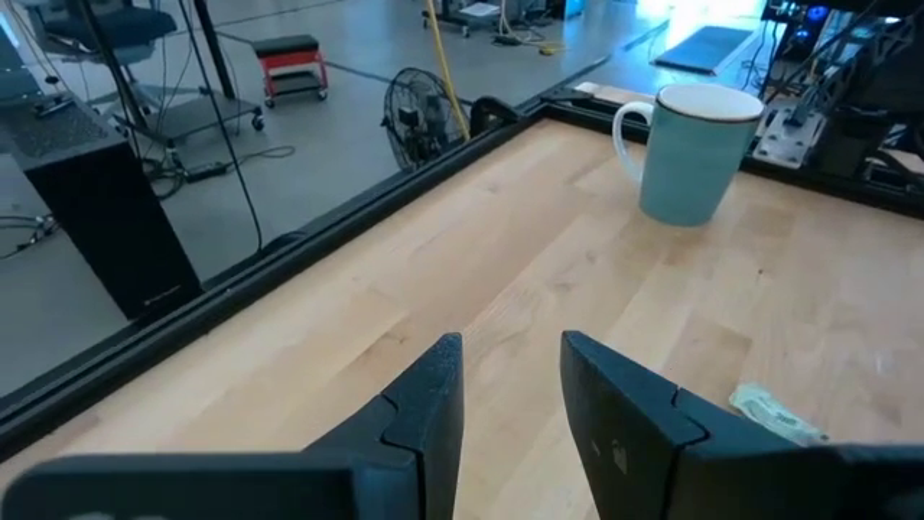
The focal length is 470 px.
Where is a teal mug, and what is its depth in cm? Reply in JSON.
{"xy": [700, 116], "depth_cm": 40.9}
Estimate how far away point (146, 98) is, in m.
2.67
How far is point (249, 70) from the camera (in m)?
3.52
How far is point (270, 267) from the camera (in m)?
0.41
